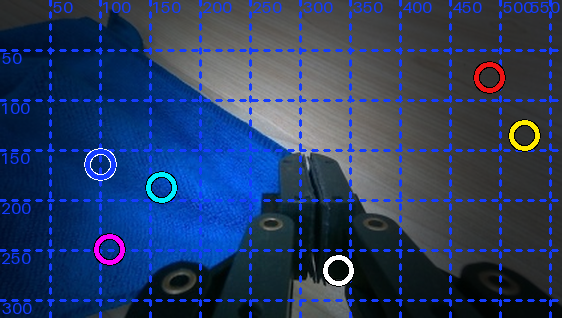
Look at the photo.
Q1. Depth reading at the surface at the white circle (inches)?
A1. 3.1 inches.

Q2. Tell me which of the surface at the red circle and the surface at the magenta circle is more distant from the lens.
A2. The surface at the red circle.

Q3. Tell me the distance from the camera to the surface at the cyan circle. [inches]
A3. 5.5 inches.

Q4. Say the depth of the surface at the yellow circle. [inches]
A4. 6.0 inches.

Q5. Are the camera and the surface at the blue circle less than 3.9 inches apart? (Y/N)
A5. N.

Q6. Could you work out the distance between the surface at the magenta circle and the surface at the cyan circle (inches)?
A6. 1.3 inches.

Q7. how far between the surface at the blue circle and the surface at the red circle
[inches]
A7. 9.2 inches.

